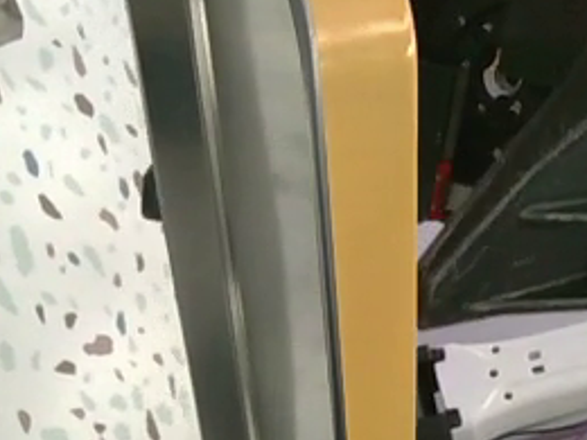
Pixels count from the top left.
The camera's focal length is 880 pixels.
Q1. Pick the farther one: the lid at (373, 206) or pixel (233, 3).
A1. pixel (233, 3)

Q2. In three-dimensional space, how far apart are pixel (454, 10) and the lid at (373, 206)? I need it in cm. Leave out the unit.
A2. 20.6

Q3. Is pixel (454, 10) nearer to the point the photo was taken from than pixel (73, 249)? (yes/no)
A3. yes

Q4. Which one is closer up, pixel (506, 359) or pixel (484, 233)?
A4. pixel (484, 233)

Q5. Tell me: pixel (326, 37) or pixel (136, 100), which is nearer the camera?
A5. pixel (326, 37)

Q6. I'm wondering how far pixel (136, 100) is from pixel (233, 3). I need it in cm. Leave out the unit.
A6. 53.7

Q7. Say how far pixel (484, 233) is from pixel (326, 37). I need it in cm. Leave out the unit.
A7. 11.6

Q8. Checking: how far is pixel (506, 359) from pixel (73, 249)? I need it in cm. Leave out the unit.
A8. 28.2

